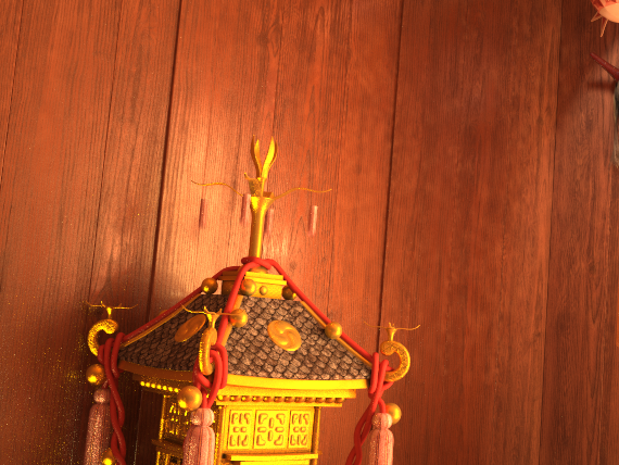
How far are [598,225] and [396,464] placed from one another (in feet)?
3.71

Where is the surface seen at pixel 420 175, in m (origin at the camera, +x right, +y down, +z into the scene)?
(0.37, -0.19, 3.21)

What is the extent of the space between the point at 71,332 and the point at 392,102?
1294mm

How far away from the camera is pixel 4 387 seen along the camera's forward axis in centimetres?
238

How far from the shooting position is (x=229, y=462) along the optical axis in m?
2.22

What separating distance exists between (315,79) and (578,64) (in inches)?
46.7

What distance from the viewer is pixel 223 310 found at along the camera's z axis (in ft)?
7.52

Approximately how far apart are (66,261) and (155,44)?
25.3 inches

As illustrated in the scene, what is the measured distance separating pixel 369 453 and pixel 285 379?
0.31m

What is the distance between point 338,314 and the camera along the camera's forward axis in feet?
9.78

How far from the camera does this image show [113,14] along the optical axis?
257 centimetres

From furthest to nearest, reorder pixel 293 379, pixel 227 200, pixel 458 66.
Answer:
pixel 458 66 > pixel 227 200 > pixel 293 379

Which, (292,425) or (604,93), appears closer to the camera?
(292,425)

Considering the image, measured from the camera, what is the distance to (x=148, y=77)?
8.62 ft

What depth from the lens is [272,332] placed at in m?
2.27

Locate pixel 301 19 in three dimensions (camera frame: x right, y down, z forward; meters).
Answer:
(-0.02, -0.65, 2.94)

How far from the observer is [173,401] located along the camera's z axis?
2.40m

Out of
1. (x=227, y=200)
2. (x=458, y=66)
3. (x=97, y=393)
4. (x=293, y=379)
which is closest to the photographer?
(x=293, y=379)

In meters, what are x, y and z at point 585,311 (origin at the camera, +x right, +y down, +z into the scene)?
(1.00, 0.28, 3.41)

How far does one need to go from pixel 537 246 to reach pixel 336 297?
0.96m

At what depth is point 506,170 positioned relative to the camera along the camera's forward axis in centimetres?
346

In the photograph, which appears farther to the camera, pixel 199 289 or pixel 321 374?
pixel 199 289

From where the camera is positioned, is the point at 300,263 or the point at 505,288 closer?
the point at 300,263
